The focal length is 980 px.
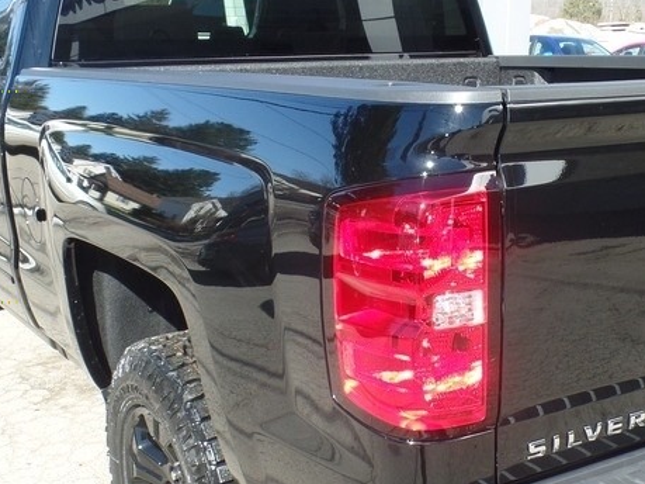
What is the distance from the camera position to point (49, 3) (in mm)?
3418

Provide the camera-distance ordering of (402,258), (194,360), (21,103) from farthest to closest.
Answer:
(21,103) → (194,360) → (402,258)

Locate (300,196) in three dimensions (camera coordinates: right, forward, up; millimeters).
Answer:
(-39, 1860, 82)

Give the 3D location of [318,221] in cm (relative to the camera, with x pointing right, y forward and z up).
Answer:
(0, 180, 3)

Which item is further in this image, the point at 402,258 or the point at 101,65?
the point at 101,65

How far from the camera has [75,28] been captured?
3432 mm

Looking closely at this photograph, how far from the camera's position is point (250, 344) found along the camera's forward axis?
2.05m

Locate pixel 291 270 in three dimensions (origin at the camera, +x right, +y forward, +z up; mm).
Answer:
(-56, 1882, -57)

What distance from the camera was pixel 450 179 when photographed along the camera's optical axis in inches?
65.3

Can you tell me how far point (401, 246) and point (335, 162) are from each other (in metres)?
0.21

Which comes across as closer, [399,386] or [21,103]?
[399,386]

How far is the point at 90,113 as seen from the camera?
2.80 meters

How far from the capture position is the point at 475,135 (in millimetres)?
1654

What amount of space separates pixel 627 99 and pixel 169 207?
1.08 meters

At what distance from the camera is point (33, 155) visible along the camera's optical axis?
321 cm

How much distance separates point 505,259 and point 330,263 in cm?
31

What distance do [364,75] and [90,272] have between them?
1.24m

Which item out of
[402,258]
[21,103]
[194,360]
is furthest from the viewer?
[21,103]

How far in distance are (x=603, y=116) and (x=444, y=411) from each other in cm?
60

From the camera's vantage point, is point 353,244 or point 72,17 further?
point 72,17

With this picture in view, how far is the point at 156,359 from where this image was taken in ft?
8.45

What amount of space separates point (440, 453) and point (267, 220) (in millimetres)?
571

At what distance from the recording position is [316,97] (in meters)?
1.90
